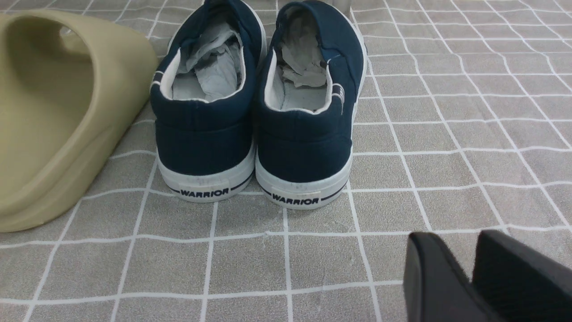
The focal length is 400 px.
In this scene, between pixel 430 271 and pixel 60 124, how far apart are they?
0.331 meters

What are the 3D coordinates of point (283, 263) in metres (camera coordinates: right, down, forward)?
(-0.001, 0.064, 0.261)

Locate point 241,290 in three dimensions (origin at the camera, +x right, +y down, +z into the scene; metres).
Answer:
(-0.027, 0.077, 0.247)

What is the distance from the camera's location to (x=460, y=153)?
34.0cm

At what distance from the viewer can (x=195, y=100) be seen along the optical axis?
239 mm

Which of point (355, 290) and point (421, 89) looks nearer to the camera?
point (355, 290)

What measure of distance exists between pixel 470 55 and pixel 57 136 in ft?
1.395

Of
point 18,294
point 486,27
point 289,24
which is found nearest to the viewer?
point 18,294

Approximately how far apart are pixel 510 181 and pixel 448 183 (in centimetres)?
4.8

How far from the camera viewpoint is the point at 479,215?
0.292 m

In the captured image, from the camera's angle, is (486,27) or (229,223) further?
(486,27)

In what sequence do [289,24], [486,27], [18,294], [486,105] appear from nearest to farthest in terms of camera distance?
[18,294] < [289,24] < [486,105] < [486,27]

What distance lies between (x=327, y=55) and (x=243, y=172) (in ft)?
0.333

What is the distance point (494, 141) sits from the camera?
353 millimetres

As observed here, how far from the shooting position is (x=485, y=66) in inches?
17.42

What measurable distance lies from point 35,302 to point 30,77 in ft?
0.672

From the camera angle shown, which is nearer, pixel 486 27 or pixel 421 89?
pixel 421 89

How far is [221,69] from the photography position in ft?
1.051

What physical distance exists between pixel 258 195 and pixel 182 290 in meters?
0.088

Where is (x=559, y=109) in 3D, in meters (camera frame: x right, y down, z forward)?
(0.260, -0.053, 0.387)

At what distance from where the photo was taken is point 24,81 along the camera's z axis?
1.130 ft

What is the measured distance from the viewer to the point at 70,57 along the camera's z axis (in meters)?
0.392

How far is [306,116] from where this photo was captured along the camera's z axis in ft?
0.773
